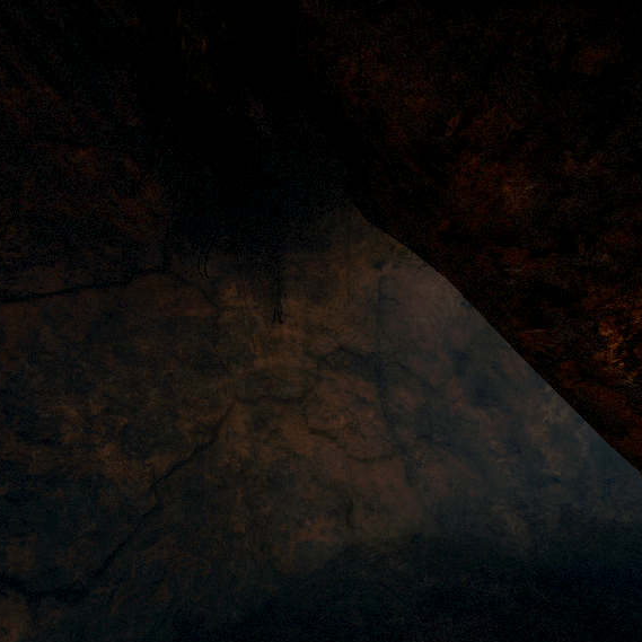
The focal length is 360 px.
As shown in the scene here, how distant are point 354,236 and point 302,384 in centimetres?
266

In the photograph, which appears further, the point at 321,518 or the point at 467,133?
the point at 321,518

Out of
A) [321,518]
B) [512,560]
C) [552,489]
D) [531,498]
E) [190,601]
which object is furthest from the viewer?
[552,489]

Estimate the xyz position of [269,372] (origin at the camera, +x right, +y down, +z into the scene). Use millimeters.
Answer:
(-896, 883, 6128)

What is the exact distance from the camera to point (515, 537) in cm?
543

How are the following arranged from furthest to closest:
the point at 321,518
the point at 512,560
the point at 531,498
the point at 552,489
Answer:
the point at 552,489 → the point at 531,498 → the point at 321,518 → the point at 512,560

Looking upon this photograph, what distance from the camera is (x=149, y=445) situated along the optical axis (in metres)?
5.08

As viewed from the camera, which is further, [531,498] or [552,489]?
[552,489]

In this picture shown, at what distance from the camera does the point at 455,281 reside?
4.32 ft

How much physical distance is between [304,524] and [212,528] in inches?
56.8

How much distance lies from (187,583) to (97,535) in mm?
1360

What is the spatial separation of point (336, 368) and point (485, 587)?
3602 millimetres

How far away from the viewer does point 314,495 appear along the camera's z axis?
5.82 m

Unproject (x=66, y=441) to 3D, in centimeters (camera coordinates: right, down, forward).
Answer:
(-332, 157, 459)

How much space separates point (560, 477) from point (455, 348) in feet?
10.8

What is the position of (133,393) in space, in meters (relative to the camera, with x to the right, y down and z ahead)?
(-2.67, 1.03, 5.05)

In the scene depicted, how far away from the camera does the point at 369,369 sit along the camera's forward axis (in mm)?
7117

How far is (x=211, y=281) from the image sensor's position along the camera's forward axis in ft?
17.7

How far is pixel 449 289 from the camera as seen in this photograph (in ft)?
26.8

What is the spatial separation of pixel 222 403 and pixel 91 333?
204cm

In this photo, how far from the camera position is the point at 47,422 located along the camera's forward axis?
14.8ft

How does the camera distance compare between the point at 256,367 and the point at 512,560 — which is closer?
the point at 512,560

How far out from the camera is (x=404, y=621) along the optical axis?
3.91m
